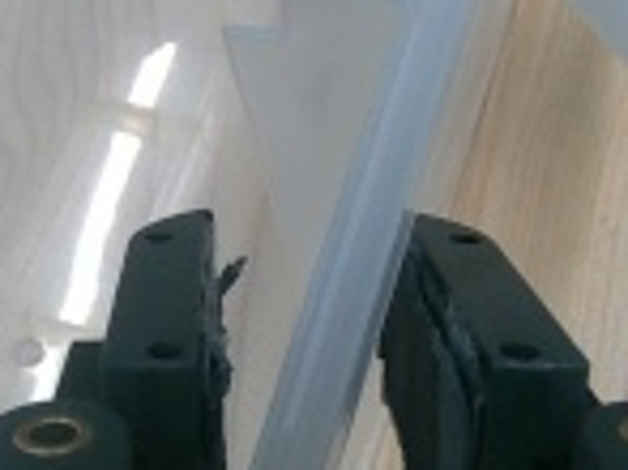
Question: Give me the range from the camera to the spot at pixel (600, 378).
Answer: 17 centimeters.

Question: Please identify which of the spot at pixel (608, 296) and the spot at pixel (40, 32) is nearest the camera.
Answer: The spot at pixel (608, 296).

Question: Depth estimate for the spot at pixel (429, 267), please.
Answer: 10 centimeters.

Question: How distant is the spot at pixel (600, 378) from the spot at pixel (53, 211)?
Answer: 11 centimeters.

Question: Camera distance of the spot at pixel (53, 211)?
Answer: 19 centimeters.

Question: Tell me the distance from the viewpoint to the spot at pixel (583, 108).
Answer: 19 centimeters.

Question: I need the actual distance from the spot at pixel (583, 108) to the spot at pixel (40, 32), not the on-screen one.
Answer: 12 centimeters.

